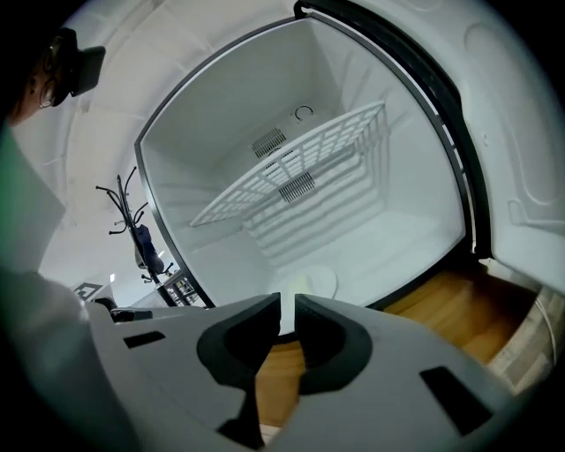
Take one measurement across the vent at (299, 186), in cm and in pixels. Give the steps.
Physical size: about 8.7 cm
Opposite edges: (282, 197), (311, 179)
Apparent size = sqrt((311 - 282)^2 + (197 - 179)^2) = 34 px
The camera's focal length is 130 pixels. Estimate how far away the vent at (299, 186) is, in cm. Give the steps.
Depth = focal length * physical size / apparent size = 130 * 8.7 / 34 = 33.3 cm
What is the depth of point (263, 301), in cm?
8.4
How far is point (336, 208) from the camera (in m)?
0.318
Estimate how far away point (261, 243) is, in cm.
36.4
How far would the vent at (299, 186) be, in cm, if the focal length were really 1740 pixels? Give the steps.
Depth = focal length * physical size / apparent size = 1740 * 8.7 / 34 = 445.2 cm
